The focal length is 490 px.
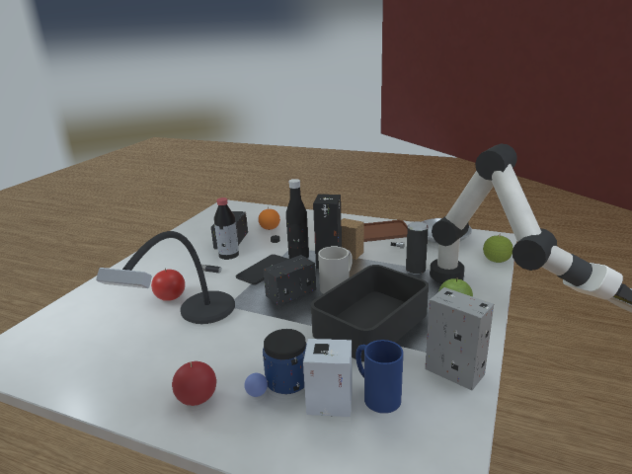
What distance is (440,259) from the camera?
125.8 centimetres

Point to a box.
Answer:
(289, 279)

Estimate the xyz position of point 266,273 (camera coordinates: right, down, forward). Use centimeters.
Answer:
(-12.2, 8.8, 119.9)

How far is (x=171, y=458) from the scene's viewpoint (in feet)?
2.66

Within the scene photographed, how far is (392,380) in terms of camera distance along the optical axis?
0.84 meters

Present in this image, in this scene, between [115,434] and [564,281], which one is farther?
[564,281]

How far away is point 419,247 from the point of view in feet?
4.17

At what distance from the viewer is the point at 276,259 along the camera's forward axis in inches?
55.37

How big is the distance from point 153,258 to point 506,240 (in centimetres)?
100.6

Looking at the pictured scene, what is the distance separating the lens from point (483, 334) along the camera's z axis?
0.87 m

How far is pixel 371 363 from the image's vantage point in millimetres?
832

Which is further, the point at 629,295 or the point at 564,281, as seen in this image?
the point at 564,281

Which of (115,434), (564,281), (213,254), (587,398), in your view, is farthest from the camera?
(587,398)

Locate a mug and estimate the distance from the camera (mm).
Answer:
(381,375), 832 mm

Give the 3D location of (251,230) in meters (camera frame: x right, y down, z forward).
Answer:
(-0.213, -0.021, 1.622)

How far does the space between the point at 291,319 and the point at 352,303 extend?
0.15 meters

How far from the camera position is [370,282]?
121.8cm

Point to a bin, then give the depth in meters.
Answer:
[370, 307], 1.168 meters

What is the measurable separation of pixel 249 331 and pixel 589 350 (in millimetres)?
1967

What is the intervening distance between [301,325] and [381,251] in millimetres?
427
